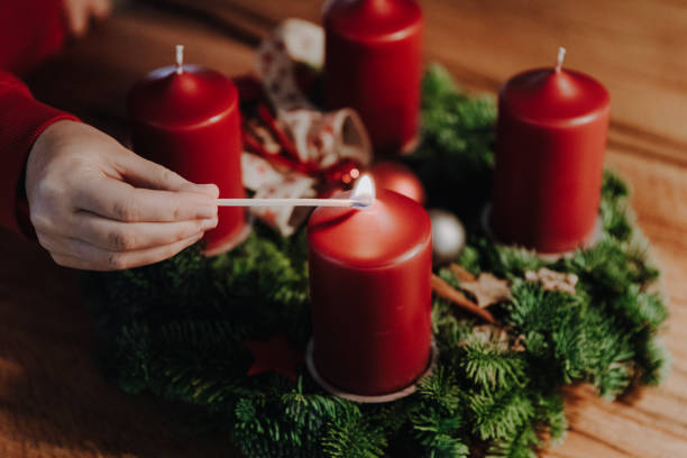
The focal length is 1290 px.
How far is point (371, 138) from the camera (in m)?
0.771
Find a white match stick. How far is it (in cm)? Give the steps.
Pixel: (354, 201)
Edges: (218, 204), (374, 194)
Span in pixels = sqrt((374 - 218)^2 + (204 - 194)^2) = 156 px
True span ≈ 7.1 cm
Distance from the camera = focal length * true span / span in pixels = 1290 * 7.1 / 156 = 58.7 cm
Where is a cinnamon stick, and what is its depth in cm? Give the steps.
Pixel: (459, 299)
Edges: (432, 281), (495, 322)
Span in pixels = sqrt((495 - 432)^2 + (322 - 281)^2) = 75 px
True span ≈ 3.8 cm
Distance from the camera = focal length * true span / span in pixels = 1290 * 3.8 / 75 = 65.4 cm
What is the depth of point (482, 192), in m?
0.756
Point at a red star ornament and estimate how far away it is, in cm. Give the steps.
Pixel: (274, 356)
Edges: (244, 344), (300, 362)
Span in pixels = sqrt((300 - 244)^2 + (362 - 344)^2) = 59 px
True span ≈ 2.9 cm
Distance from the camera = focal length * true span / span in pixels = 1290 * 2.9 / 59 = 63.4 cm
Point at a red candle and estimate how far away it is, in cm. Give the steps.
Pixel: (371, 293)
Edges: (368, 394), (382, 190)
Span in pixels = sqrt((382 - 368)^2 + (394 - 190)^2) = 204 px
True span ≈ 9.3 cm
Distance from the camera = focal length * true span / span in pixels = 1290 * 9.3 / 204 = 58.8 cm
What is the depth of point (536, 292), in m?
0.659
